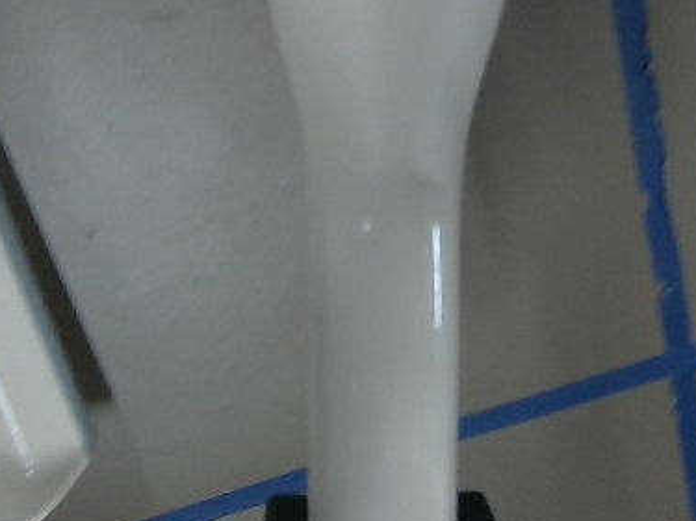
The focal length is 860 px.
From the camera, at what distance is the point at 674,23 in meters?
0.255

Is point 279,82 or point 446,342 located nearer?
point 446,342

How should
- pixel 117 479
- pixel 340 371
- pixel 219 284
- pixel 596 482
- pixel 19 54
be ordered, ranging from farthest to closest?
pixel 596 482 → pixel 117 479 → pixel 219 284 → pixel 19 54 → pixel 340 371

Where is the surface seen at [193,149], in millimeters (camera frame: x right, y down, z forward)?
(-46, -33, 254)

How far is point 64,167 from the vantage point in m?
0.252

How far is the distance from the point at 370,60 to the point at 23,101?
0.154 meters

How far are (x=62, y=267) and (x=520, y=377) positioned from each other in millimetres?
158

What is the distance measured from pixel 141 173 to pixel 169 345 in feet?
0.196

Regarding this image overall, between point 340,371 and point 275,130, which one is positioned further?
point 275,130

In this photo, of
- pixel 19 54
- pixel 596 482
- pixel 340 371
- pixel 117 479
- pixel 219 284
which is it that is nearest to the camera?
pixel 340 371

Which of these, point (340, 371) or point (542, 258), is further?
point (542, 258)

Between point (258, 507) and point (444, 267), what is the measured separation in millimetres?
203

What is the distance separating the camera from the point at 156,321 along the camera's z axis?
10.88 inches

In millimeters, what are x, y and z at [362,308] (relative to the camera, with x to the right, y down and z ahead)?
(2, 7, 133)

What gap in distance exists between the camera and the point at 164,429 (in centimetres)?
29.4

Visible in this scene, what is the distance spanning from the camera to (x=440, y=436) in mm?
139

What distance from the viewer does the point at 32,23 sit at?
0.234 meters

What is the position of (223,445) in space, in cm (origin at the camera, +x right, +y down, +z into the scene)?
(-4.3, 6.4, 29.9)

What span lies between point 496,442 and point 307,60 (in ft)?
0.702

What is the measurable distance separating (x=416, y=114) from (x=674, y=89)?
166 mm

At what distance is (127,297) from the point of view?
0.891 ft

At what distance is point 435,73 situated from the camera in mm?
127

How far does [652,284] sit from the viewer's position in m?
0.291
